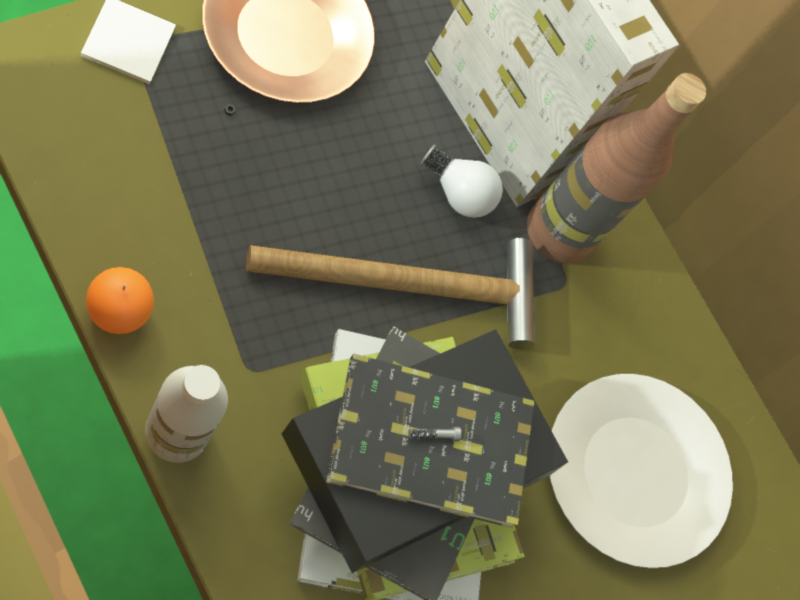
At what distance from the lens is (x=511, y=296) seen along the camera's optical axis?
1517 millimetres

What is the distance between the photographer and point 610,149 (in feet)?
4.594

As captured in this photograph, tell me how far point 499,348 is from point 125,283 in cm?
34.6

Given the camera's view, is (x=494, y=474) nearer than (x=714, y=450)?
Yes

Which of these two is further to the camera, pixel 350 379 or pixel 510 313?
pixel 510 313

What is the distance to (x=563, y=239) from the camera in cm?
152.9

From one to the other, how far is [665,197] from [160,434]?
37.41 inches

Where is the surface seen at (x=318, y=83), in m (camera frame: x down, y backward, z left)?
(-0.221, -1.557, 0.083)

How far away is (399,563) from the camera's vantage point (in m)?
1.352

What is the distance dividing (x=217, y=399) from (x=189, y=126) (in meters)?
0.343

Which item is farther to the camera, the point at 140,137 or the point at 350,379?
the point at 140,137

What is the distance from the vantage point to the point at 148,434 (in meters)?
1.368

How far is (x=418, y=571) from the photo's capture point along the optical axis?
4.443ft

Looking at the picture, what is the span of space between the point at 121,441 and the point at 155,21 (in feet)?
2.947

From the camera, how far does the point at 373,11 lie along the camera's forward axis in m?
1.624

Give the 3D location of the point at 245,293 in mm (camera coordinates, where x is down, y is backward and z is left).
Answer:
(-6, -1462, 148)

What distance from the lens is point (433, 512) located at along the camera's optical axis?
52.25 inches

